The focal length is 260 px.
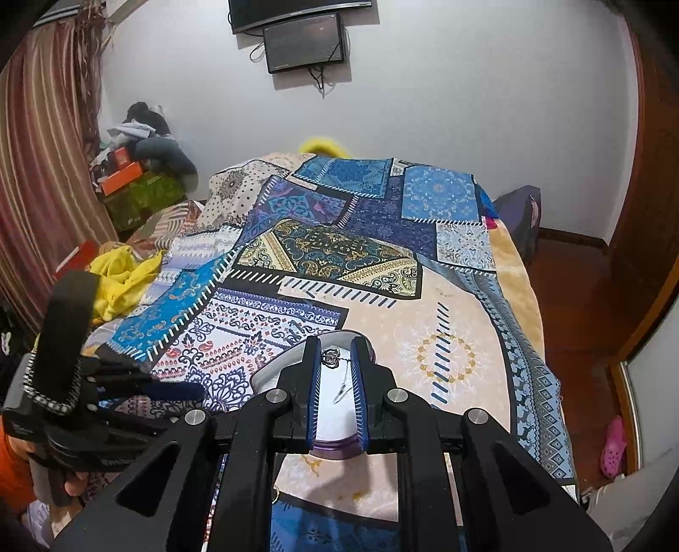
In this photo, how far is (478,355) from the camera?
0.666ft

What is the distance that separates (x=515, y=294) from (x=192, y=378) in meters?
0.506

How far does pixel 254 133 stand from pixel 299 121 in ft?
0.938

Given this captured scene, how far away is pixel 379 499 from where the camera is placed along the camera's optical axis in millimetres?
121

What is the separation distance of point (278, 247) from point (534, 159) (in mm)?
1524

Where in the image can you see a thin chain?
[332,358]

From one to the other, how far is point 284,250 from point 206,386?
198mm

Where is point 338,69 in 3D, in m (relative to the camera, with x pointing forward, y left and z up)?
(0.992, -0.038, 1.048)

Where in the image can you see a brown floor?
(572, 306)

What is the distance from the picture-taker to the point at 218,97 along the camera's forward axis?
1.163 metres

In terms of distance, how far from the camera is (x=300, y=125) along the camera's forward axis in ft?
4.073

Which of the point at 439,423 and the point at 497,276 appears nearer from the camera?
the point at 439,423

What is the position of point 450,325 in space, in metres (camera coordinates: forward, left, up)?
(0.238, -0.118, -0.044)

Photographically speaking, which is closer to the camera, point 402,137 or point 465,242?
point 465,242

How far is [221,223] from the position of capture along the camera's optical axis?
57.1 cm

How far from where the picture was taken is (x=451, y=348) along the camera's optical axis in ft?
0.702

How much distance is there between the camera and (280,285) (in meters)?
0.306

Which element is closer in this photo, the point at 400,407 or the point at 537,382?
the point at 400,407

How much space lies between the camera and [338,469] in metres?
0.147
